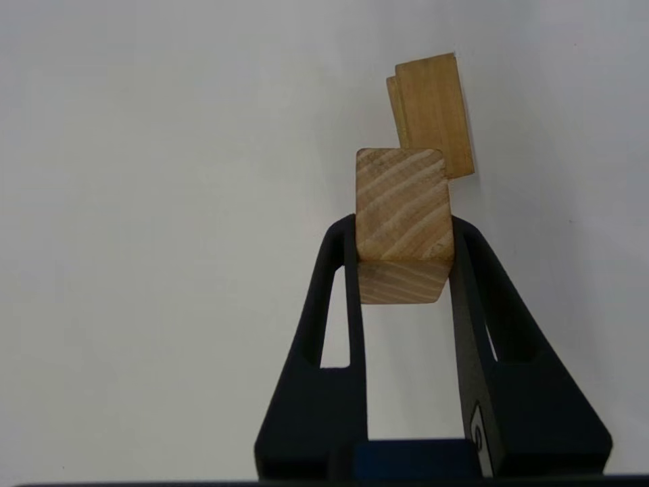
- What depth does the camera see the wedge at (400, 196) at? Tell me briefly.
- The wedge at (400, 196) has a depth from the camera of 115 mm.
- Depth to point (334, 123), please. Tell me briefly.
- The depth of point (334, 123) is 262 mm.
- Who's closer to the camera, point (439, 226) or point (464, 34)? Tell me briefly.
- Comparing point (439, 226) with point (464, 34), the nearer to the camera is point (439, 226).
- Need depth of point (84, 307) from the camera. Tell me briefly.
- From the viewpoint of this photo, point (84, 307) is 314 mm away.
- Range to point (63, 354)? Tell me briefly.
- In this image, the depth of point (63, 354) is roughly 324 mm.
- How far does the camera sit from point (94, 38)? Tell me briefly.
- The z-distance from the camera to point (94, 38) is 275 mm.
